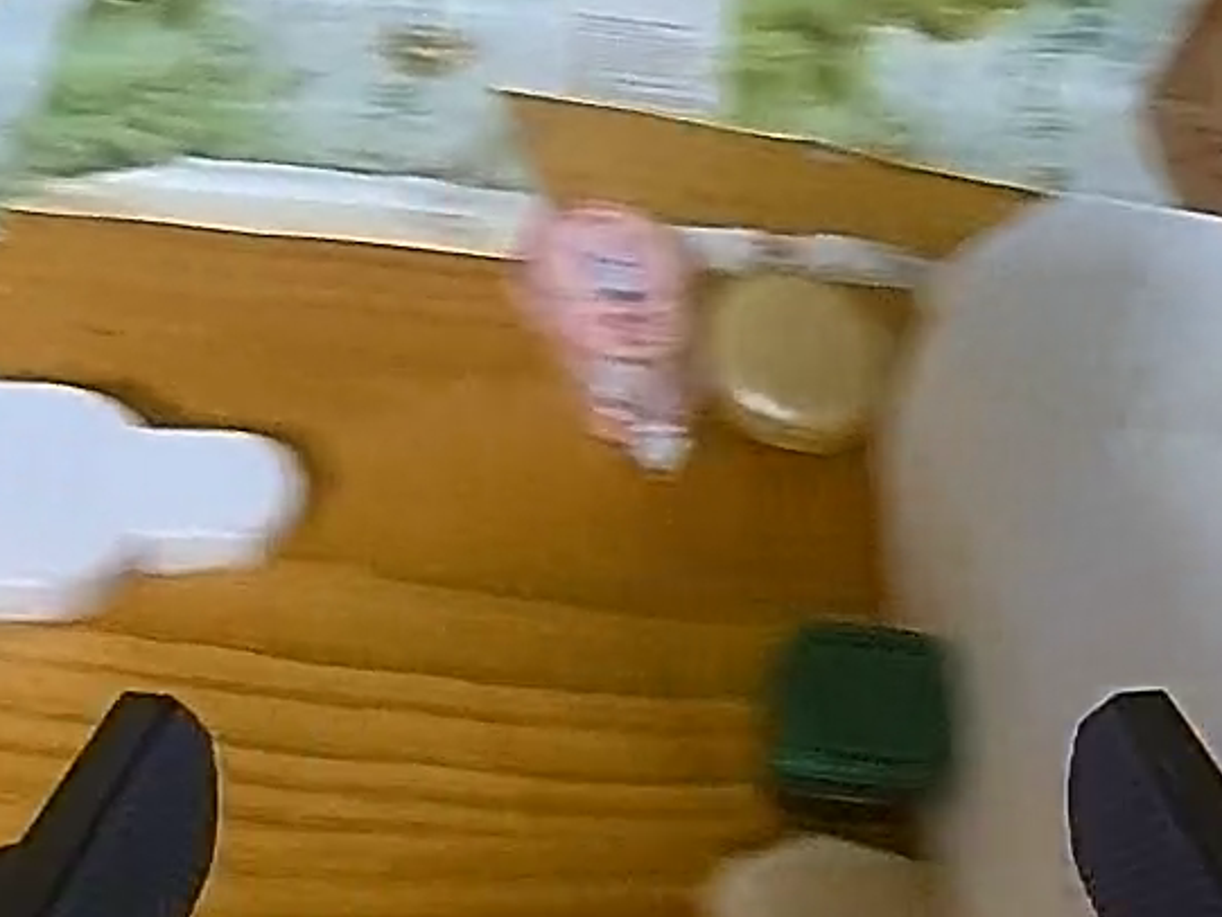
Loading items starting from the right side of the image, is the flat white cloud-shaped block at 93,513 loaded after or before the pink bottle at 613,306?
after
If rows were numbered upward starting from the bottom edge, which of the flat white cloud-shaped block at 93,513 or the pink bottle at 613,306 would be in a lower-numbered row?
the flat white cloud-shaped block
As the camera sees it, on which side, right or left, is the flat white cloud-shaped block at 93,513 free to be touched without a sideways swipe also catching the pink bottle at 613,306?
left
